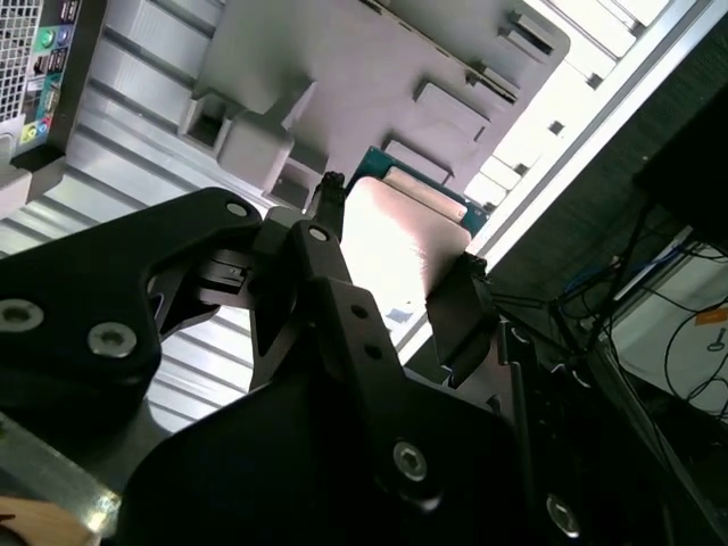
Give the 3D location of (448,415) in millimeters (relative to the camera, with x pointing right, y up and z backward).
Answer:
(16, -26, -81)

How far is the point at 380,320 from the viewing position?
86 mm

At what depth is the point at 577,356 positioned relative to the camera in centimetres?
110.4

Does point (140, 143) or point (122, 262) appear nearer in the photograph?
point (122, 262)

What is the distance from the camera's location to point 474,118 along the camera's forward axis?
1.070 ft

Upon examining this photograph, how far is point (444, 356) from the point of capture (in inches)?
5.36

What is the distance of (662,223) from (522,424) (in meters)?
1.458

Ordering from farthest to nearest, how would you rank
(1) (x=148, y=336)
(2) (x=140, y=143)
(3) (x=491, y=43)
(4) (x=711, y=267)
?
(4) (x=711, y=267), (2) (x=140, y=143), (3) (x=491, y=43), (1) (x=148, y=336)

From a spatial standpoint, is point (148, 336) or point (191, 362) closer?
point (148, 336)

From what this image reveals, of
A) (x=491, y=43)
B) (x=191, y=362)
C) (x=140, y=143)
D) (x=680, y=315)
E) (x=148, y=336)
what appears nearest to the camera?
(x=148, y=336)

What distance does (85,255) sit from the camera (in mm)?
74

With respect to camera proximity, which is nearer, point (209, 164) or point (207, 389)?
point (209, 164)

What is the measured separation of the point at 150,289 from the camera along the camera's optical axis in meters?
0.080

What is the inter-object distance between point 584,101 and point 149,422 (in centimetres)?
36.5

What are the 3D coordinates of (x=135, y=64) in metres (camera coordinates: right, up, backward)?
(-0.166, 0.152, -0.329)

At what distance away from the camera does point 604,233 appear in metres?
1.320

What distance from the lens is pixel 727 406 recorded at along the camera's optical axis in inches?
58.67

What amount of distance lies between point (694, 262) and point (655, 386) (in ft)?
1.625

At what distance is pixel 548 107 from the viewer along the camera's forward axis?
13.30 inches

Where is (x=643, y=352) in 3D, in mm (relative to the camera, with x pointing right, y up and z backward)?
(866, -250, -1376)

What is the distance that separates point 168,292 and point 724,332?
167.0cm

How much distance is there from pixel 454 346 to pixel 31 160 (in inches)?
13.46
